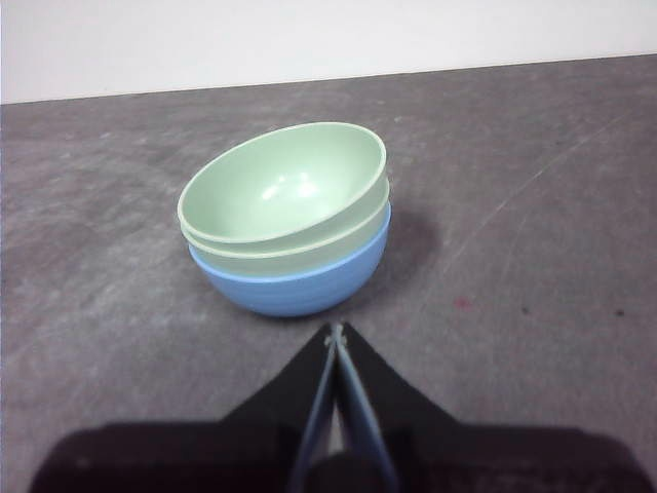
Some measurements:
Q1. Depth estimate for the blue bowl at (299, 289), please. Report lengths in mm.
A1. 266 mm.

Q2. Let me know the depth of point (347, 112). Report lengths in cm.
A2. 62.5 cm.

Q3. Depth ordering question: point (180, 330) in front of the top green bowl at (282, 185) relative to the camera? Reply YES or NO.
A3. YES.

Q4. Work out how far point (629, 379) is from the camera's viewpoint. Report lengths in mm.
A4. 240 mm.

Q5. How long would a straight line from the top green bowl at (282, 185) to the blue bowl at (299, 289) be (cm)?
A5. 13.7 cm.

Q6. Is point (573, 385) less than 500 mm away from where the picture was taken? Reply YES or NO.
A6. YES.

